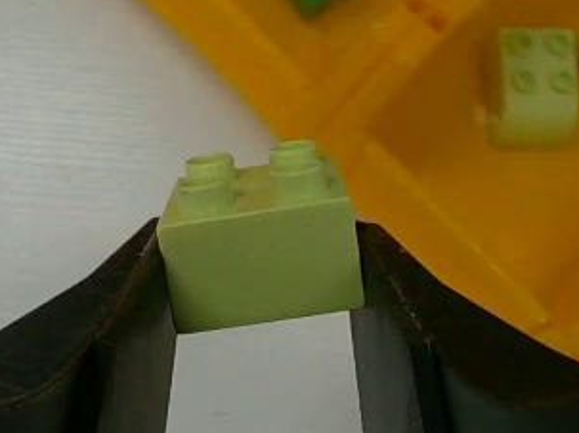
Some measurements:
* **closer to camera (the surface at (174, 281) vs the surface at (444, 10)):** The surface at (174, 281).
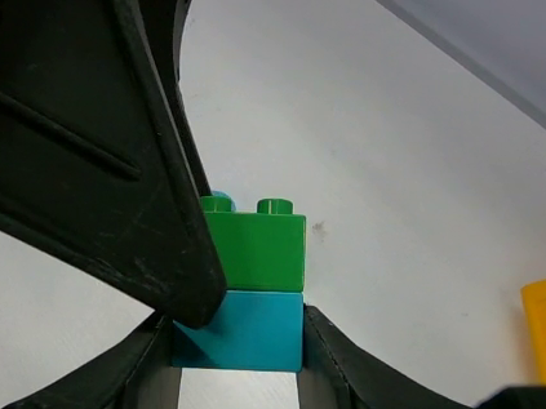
* **closer to camera (the surface at (98, 334) vs the surface at (536, 168)):** The surface at (98, 334).
